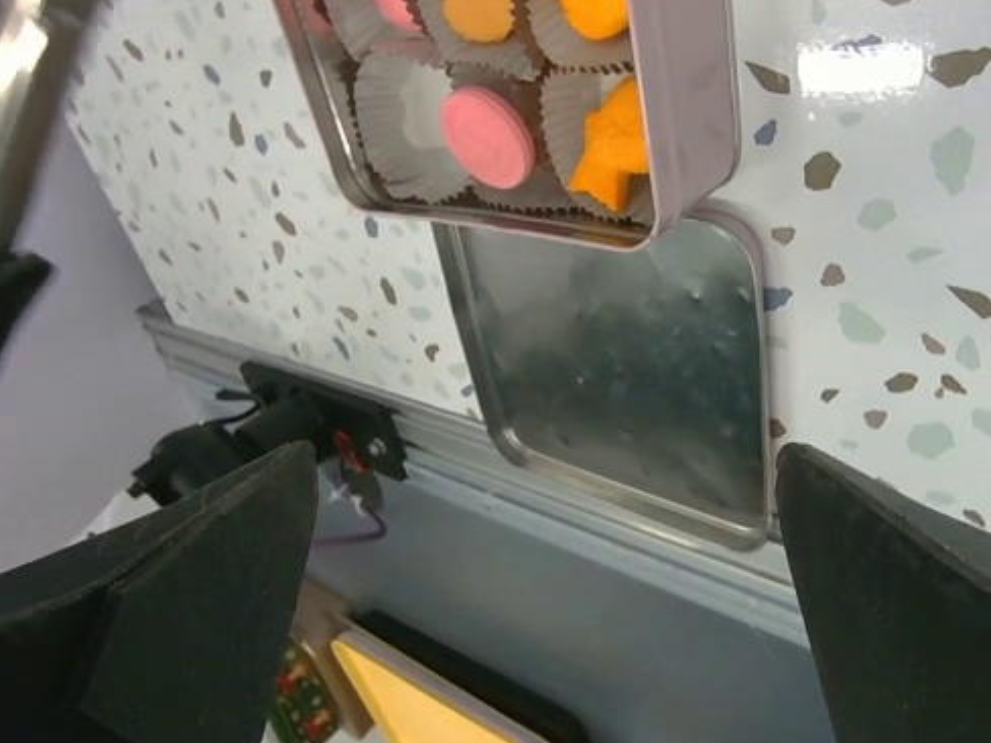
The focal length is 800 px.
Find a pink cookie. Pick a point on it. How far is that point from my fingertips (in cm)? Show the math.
Where the fingertips would meet: pixel (544, 460), depth ≈ 14.9 cm
Pink cookie: pixel (488, 137), depth ≈ 31.7 cm
Forward = object depth − fingertip depth = 31.7 − 14.9 = 16.8 cm
Right of the fingertips ≈ -2.4 cm
Down from the fingertips ≈ -10.8 cm
Straight-line distance = √(forward² + right² + down²) = √(16.8² + (-2.4)² + (-10.8)²) = 20.1 cm
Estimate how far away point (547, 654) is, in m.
0.65
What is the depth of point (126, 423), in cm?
84.2
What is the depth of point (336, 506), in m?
0.77
